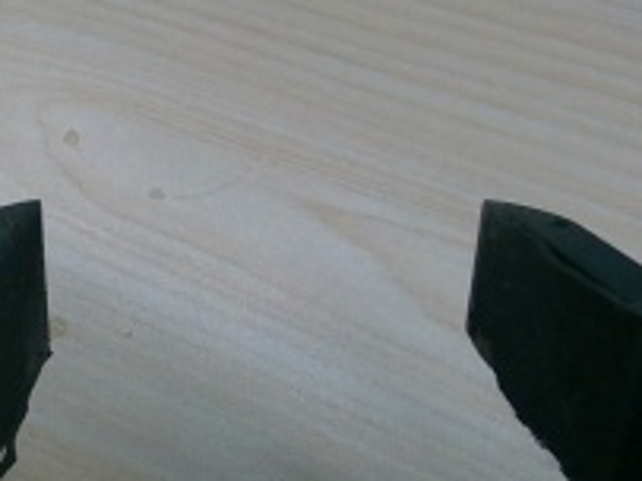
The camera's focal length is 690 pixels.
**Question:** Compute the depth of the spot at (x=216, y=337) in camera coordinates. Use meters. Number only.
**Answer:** 0.14

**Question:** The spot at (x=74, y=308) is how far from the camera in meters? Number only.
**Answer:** 0.14

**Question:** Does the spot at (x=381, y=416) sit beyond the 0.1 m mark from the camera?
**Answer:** yes

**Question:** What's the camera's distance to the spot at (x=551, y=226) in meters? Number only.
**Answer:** 0.09

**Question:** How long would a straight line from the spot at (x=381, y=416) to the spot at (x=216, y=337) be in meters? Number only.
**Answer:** 0.04

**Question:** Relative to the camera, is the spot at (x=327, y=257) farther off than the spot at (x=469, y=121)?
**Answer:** no

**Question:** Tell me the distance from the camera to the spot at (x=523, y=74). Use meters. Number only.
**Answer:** 0.20

